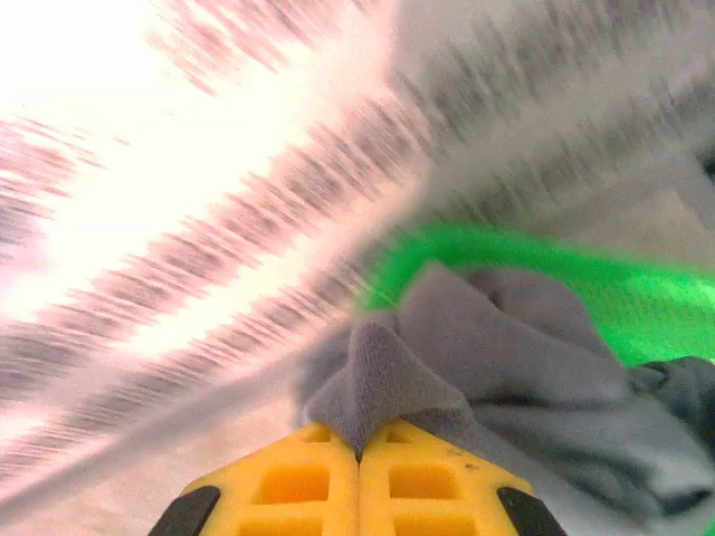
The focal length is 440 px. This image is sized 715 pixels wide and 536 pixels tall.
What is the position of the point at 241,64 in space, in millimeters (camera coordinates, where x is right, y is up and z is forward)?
(-65, 117, 246)

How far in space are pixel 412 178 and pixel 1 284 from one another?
32.1cm

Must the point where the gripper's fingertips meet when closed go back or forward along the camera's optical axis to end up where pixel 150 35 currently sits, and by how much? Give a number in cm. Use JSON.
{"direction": "forward", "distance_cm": 12.8}

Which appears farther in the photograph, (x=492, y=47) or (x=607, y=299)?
(x=607, y=299)

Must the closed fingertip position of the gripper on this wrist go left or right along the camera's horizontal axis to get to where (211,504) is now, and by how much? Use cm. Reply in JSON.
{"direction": "left", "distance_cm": 2.0}

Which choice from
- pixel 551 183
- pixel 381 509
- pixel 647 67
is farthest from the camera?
pixel 551 183

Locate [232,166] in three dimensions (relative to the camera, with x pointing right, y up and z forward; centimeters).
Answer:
(-8.5, 7.2, 29.8)

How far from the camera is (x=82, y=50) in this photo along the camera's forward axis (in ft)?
0.718

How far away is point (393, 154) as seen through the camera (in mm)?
328

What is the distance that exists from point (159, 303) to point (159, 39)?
0.762ft

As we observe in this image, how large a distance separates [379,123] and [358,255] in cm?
14.0

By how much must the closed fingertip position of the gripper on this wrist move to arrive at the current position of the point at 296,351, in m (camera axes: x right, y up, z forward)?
(-0.072, -0.056, 0.421)

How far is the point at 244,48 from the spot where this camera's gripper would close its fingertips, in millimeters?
224

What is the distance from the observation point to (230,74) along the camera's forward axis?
0.814 feet

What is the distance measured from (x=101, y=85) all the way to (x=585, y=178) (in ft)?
1.301

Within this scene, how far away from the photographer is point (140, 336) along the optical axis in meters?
0.419

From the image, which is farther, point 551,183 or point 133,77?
point 551,183

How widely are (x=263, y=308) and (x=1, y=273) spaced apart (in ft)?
0.680

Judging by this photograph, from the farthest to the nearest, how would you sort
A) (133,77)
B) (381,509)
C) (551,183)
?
(551,183), (133,77), (381,509)

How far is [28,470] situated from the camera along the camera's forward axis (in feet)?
1.927

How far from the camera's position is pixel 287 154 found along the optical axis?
302 millimetres

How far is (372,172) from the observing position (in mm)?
336

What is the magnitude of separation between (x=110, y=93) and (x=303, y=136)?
114 mm

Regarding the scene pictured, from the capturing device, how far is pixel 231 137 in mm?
281

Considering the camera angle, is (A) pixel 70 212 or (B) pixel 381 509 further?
(A) pixel 70 212

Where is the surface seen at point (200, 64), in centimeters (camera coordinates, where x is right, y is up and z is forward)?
(-8.6, 11.5, 23.9)

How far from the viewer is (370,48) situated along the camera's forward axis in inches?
10.17
